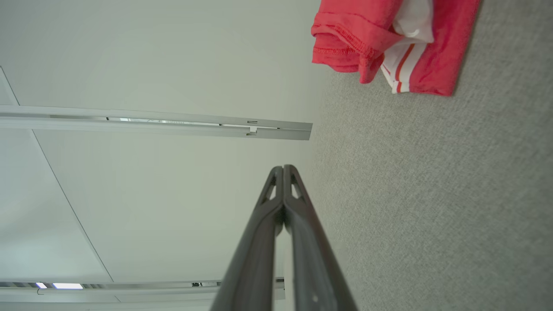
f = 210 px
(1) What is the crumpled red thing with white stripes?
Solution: A piece of clothing or fabric
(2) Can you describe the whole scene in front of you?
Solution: A crumpled red cloth item with white parts lies on a plain grey surface near the top right. Pale panels with metallic-looking strips fill the left side, and your dark gripper reaches in from the bottom.
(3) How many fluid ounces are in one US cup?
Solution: 8 fluid ounces
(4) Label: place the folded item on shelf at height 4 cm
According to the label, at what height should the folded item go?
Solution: The folded item should go at a height of 4 cm.
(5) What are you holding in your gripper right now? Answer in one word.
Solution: Nothing
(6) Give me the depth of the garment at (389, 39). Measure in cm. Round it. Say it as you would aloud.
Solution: thirteen centimetres
